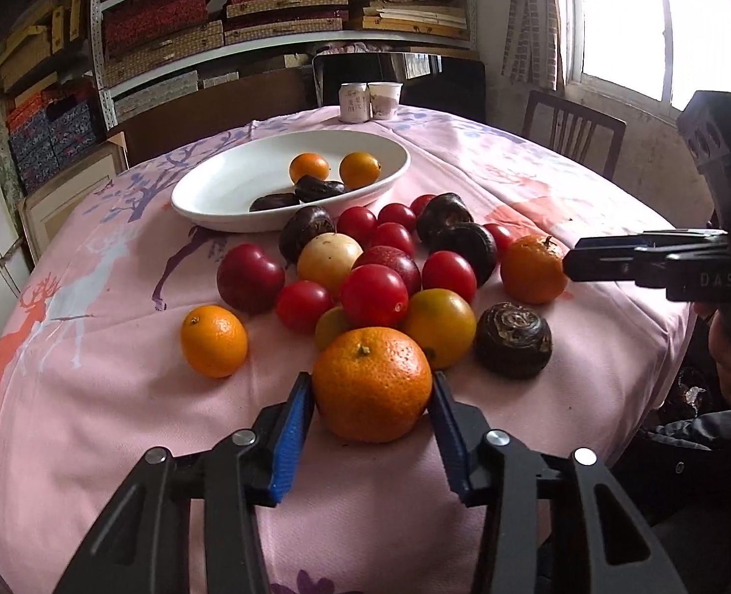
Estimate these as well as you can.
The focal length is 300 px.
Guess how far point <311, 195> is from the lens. I'd say 22.0 centimetres.
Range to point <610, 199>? Its depth is about 29.1 centimetres.
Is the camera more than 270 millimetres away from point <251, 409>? No.
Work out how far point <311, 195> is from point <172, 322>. About 13.7 centimetres, straight-line.
